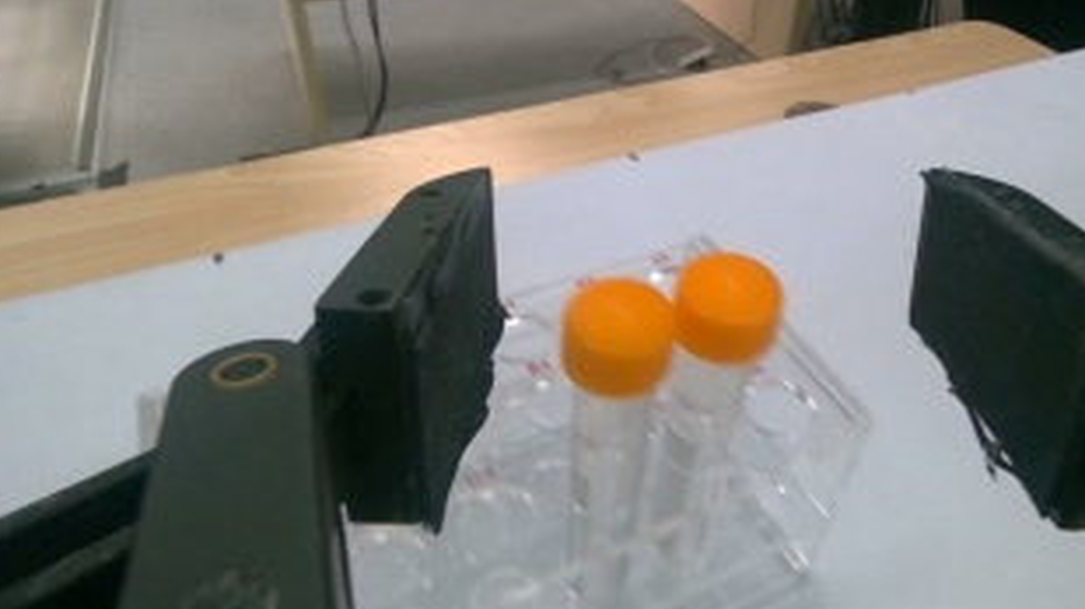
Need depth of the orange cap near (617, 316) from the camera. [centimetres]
13.6 centimetres
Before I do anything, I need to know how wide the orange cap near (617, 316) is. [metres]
0.019 metres
